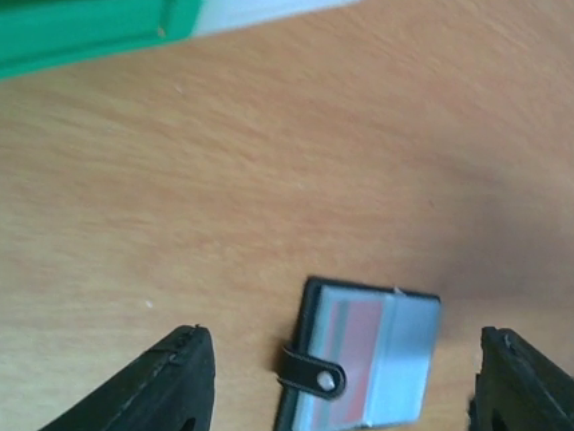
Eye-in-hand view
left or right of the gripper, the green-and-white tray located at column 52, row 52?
left
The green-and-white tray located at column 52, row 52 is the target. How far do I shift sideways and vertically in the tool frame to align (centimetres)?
left 11.0cm / up 2.6cm
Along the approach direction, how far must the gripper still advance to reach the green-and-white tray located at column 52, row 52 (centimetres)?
around 12.1cm
